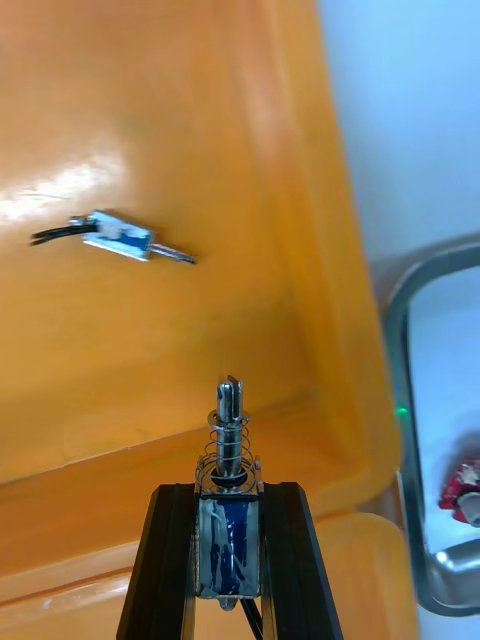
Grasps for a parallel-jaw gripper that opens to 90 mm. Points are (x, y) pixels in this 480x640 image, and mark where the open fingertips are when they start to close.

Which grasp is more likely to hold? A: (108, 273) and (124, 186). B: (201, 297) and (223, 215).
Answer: A

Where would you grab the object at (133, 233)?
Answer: [[104, 266], [117, 191]]

